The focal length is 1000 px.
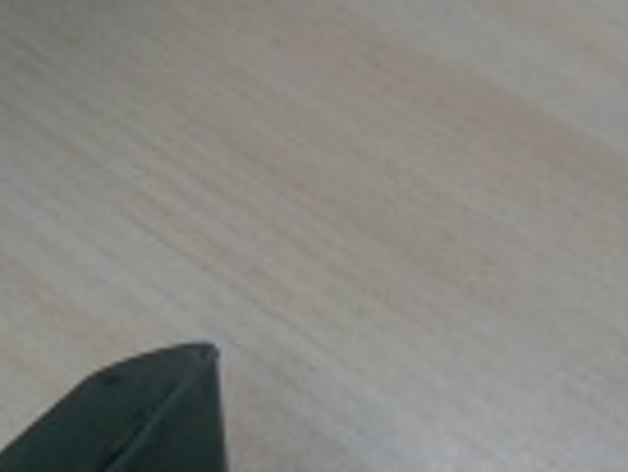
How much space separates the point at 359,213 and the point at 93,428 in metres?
0.076

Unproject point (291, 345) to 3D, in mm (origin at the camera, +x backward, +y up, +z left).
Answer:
(-143, -16, 3)

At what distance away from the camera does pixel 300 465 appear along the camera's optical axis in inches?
5.20

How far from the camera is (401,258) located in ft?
0.486

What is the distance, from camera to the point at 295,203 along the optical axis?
0.515 ft

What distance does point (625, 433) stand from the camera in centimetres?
12.6

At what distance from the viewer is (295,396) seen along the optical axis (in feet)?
0.453

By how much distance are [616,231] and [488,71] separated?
0.038 m

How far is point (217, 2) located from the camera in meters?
0.184

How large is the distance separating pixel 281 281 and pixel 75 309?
0.097 ft

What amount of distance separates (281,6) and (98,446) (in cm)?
11.5

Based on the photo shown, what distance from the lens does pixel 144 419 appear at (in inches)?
3.41

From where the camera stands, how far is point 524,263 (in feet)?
0.471

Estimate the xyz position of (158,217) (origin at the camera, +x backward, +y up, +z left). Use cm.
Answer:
(-16.0, 0.2, 2.3)

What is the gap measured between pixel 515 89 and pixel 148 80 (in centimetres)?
6.1

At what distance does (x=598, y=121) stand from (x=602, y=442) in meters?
0.055

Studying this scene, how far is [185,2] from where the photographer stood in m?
0.186

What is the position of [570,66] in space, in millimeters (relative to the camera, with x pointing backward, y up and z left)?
(-164, 28, -43)
